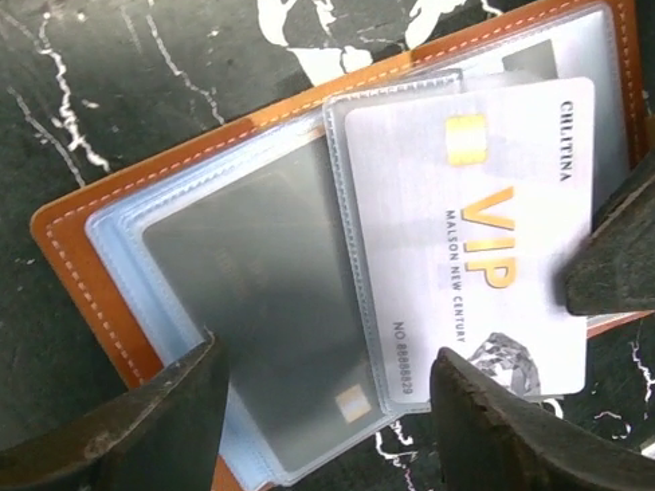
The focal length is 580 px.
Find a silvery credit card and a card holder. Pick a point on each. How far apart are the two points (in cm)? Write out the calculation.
Silvery credit card: at (471, 160), depth ~ 13.2 cm
Card holder: at (99, 216), depth ~ 13.4 cm
Gap in the image plane ~ 8.6 cm
Depth gap = 13.4 - 13.2 = 0.2 cm
Total distance = sqrt(gap in the image plane**2 + depth gap**2) = sqrt(8.6**2 + 0.2**2) = 8.6 cm
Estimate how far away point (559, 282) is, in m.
0.144
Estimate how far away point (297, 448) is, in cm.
17.3
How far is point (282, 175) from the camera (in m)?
0.143
